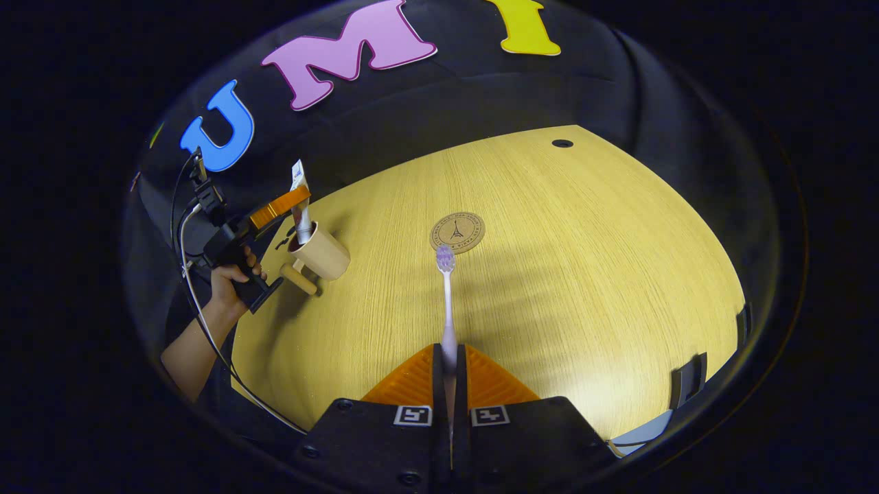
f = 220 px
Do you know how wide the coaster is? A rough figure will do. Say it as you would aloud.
ninety-one millimetres
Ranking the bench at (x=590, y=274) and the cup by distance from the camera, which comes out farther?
the cup
